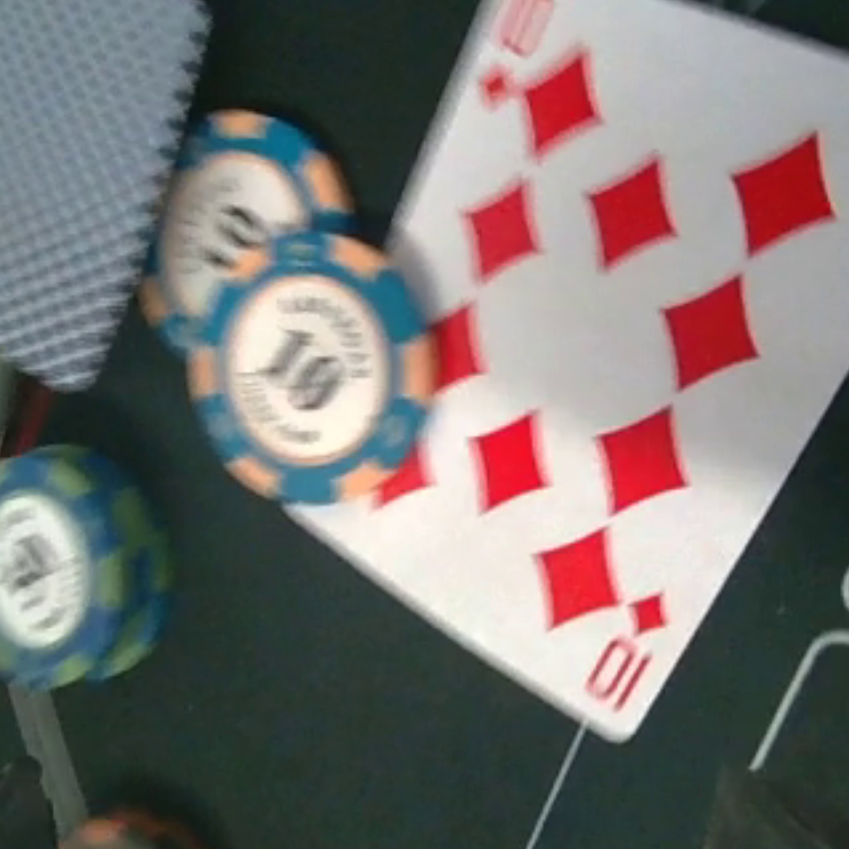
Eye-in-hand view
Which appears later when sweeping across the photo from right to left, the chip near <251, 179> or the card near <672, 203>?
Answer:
the chip
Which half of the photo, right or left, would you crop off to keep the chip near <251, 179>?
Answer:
right
